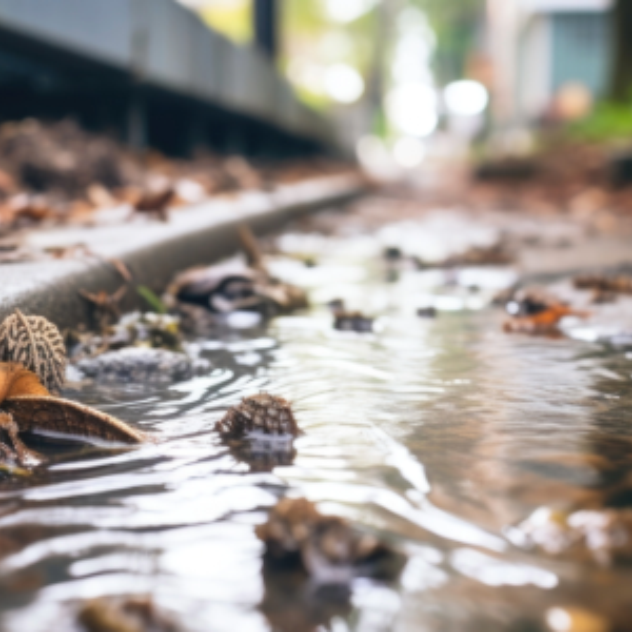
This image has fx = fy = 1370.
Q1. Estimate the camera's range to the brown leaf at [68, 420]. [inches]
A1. 23.1

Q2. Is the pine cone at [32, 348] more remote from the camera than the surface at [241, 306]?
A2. nope

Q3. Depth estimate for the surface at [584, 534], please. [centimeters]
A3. 47.6

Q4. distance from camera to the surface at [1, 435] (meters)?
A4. 0.571

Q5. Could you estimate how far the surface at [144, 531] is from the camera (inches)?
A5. 19.4

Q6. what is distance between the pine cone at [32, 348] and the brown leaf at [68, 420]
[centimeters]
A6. 6.7

